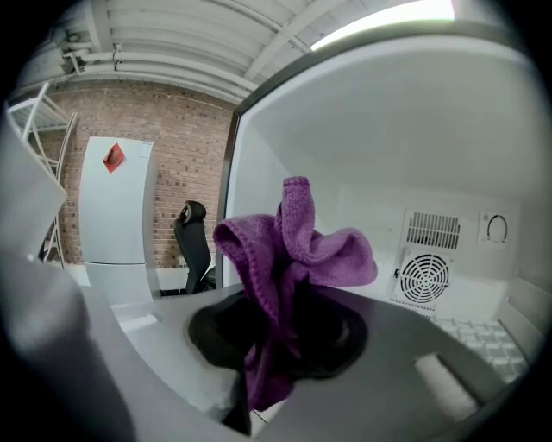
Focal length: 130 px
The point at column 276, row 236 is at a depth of 0.09 meters.
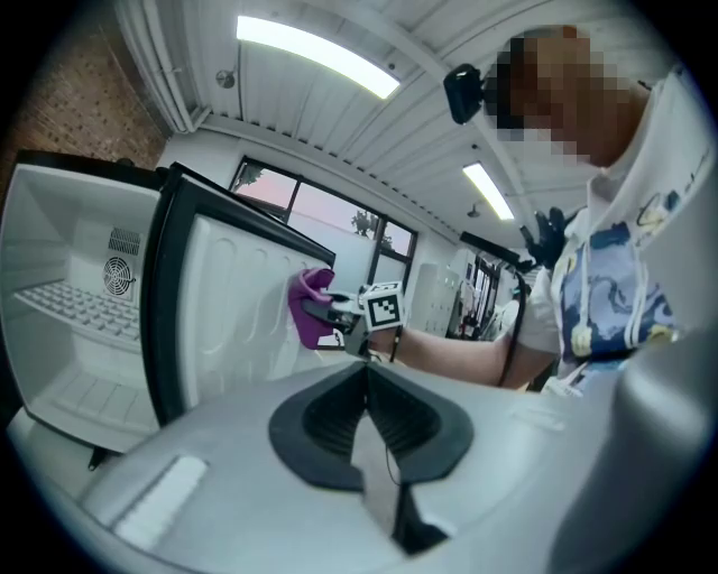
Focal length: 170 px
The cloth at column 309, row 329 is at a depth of 0.33 meters.
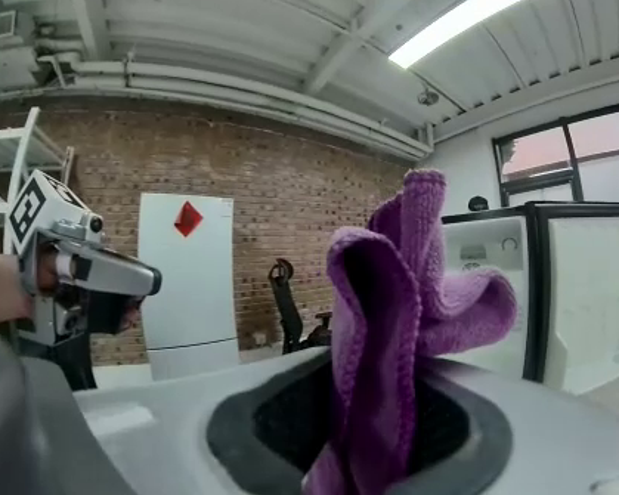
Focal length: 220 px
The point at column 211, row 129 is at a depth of 1.72 meters.
